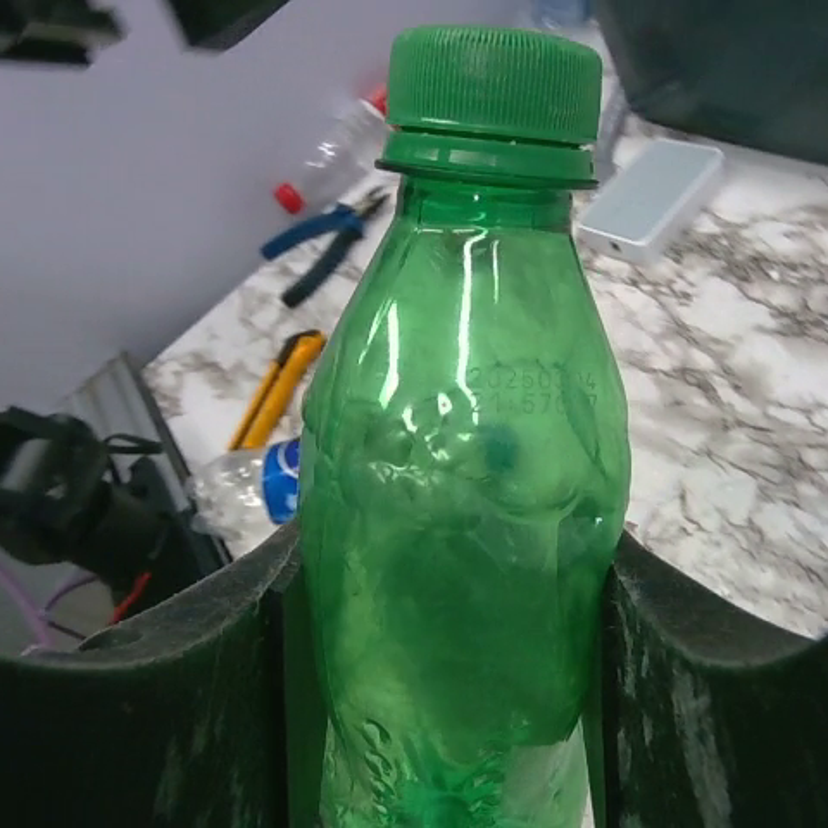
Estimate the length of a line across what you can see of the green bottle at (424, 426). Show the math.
Physical size ≈ 5.1 cm
Endpoints: (303, 425), (626, 430)
Apparent size = sqrt((626 - 303)^2 + (430 - 425)^2) = 323 px
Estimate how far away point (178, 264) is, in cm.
71.4
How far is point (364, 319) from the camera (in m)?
0.10
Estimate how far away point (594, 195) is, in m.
0.55
